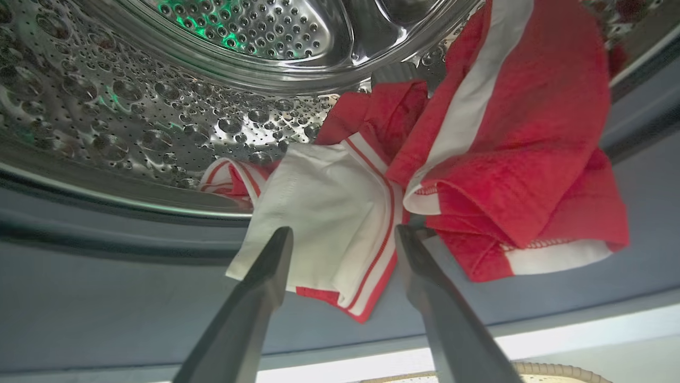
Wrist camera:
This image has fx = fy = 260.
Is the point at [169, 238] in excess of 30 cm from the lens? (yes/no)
No.
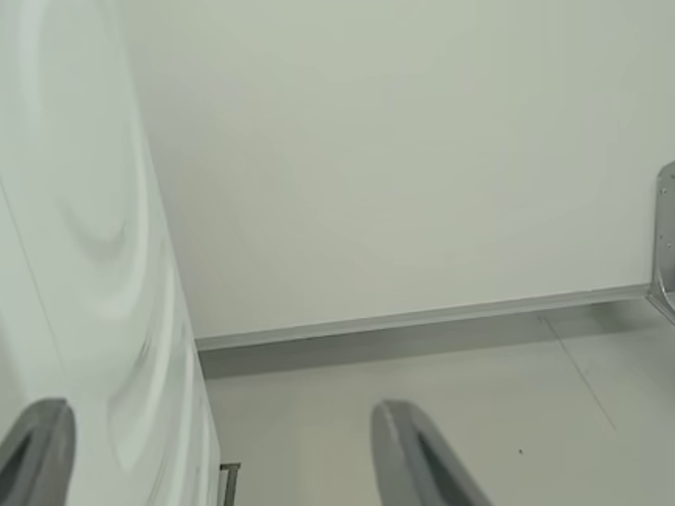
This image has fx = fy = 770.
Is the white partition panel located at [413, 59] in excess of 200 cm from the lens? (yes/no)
No.
